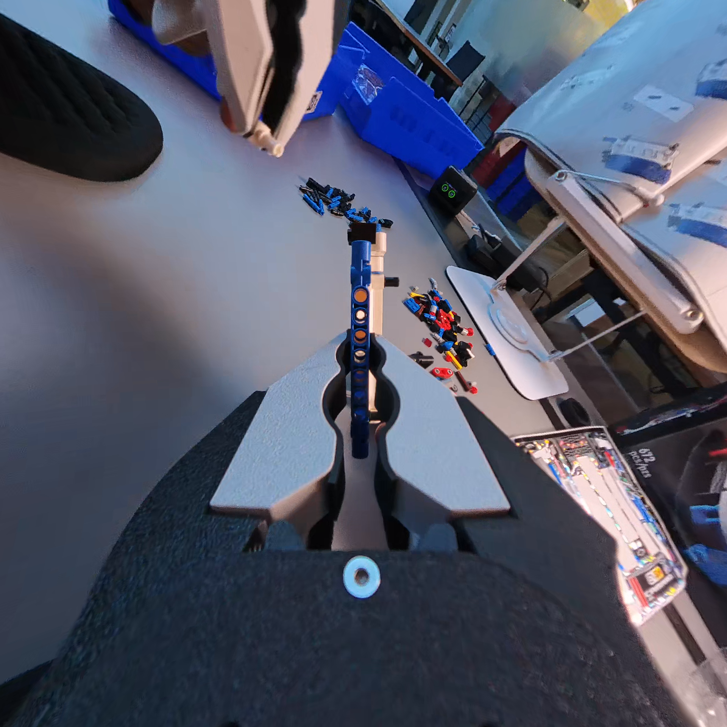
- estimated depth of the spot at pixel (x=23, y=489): 117 millimetres.
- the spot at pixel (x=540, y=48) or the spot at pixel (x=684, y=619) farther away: The spot at pixel (x=540, y=48).
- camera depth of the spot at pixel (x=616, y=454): 377 millimetres.
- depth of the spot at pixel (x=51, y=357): 143 millimetres.
